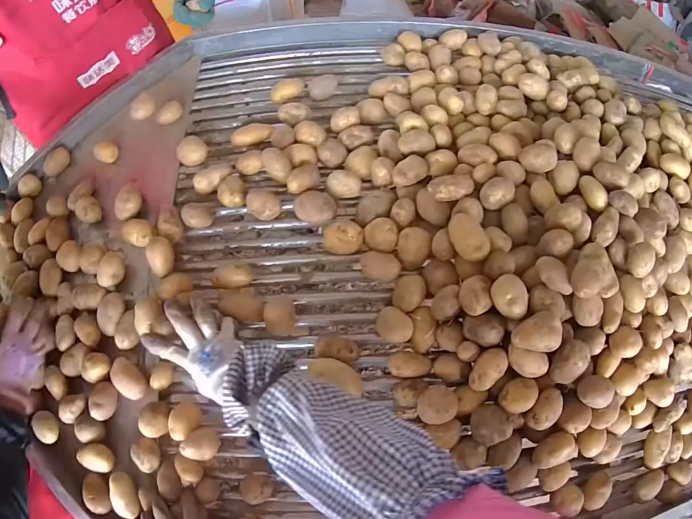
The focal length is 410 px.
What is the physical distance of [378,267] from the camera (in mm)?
566

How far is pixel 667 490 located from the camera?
17.11 inches

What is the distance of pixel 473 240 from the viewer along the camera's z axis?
0.494m

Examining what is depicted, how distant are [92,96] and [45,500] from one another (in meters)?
0.771

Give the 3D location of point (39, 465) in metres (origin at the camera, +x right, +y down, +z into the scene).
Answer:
(-0.459, 0.299, 0.419)

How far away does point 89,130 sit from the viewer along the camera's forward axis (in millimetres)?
701

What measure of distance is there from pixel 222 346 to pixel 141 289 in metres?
0.212

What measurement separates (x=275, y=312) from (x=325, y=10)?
172.9 cm

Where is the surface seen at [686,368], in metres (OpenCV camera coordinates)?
(0.577, 0.159, 0.481)

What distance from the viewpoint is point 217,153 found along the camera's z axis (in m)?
0.677

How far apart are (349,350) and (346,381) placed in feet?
0.162

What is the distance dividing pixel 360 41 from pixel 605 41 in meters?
1.670

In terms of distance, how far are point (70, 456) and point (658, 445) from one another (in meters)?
0.918

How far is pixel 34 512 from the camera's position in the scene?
40.3cm

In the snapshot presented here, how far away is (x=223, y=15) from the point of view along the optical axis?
100.2 cm

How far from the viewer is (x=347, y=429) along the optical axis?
0.979 feet

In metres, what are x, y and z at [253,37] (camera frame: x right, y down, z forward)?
(-0.189, -0.483, 0.763)

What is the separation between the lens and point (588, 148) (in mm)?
525
